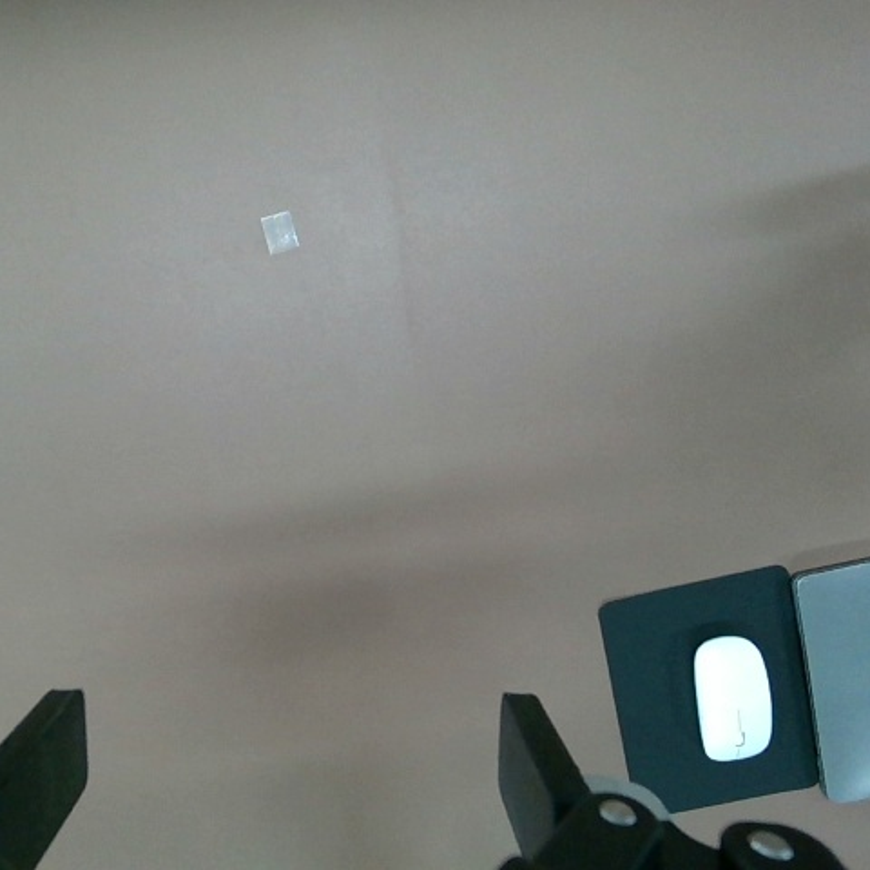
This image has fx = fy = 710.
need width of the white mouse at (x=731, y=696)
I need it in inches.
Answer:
About 2.5 in.
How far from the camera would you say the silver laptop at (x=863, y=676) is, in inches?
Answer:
About 23.3 in.
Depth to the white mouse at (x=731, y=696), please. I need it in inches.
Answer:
About 23.3 in.
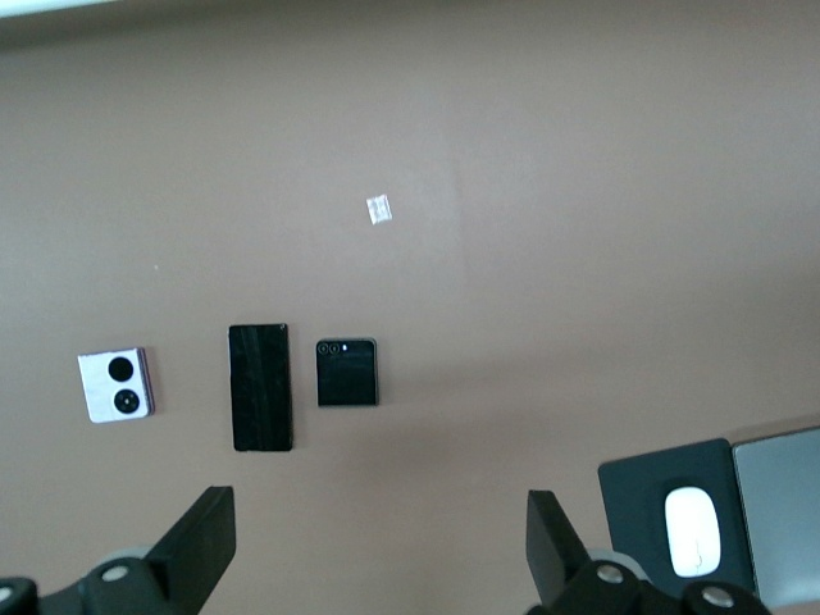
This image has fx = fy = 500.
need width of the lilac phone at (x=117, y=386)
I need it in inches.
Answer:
About 3.2 in.
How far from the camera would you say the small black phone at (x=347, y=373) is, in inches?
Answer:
About 23.7 in.
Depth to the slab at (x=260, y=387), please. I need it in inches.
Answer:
About 23.7 in.
